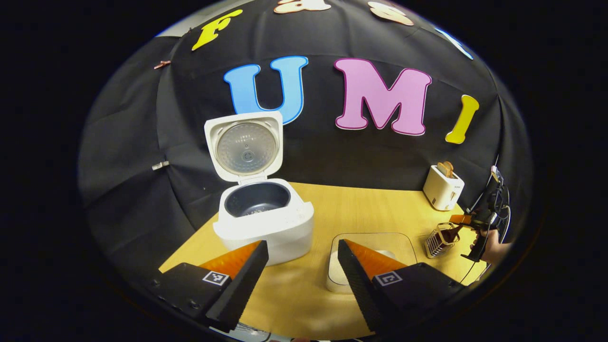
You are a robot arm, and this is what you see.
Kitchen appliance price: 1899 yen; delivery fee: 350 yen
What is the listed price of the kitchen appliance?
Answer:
The kitchen appliance is listed at 1899 yen.
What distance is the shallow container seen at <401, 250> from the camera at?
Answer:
Approximately 35.5 cm.
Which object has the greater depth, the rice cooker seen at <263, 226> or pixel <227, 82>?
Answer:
Pixel <227, 82> is the more distant one.
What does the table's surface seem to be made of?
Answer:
Light-coloured wood
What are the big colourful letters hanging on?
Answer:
A black cloth backdrop
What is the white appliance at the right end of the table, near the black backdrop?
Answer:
It is a toaster.
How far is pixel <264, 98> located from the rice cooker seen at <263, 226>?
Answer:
It's about 49.4 cm.
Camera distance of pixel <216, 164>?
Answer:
Around 43.5 cm.
